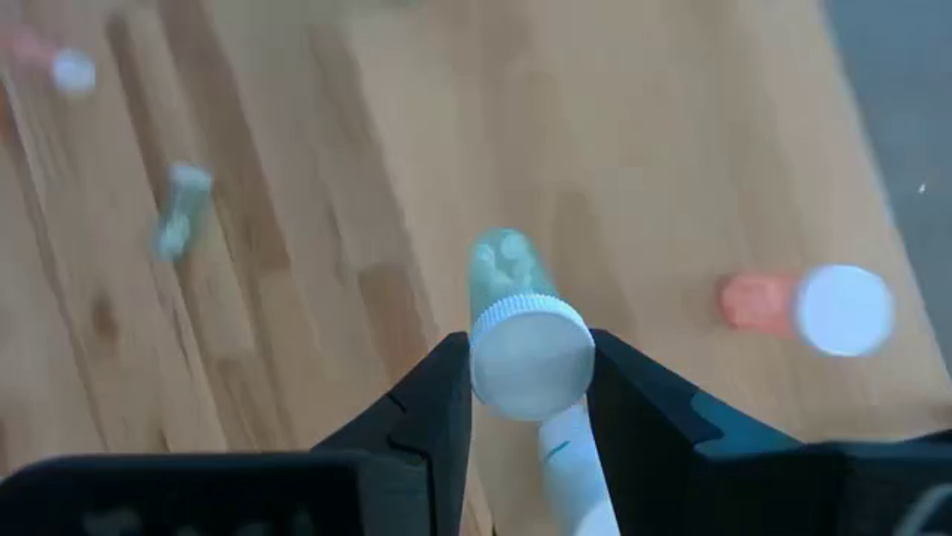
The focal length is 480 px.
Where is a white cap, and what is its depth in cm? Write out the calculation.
Location: (844, 317)
Edges: (795, 311), (893, 311)
Span in pixels = 893 - 795 = 98 px
Real span ≈ 2.8 cm
Depth = focal length * real span / span in pixels = 480 * 2.8 / 98 = 13.7 cm
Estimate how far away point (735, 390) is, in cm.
19.9
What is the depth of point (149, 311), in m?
0.364
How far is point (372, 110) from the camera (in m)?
0.210
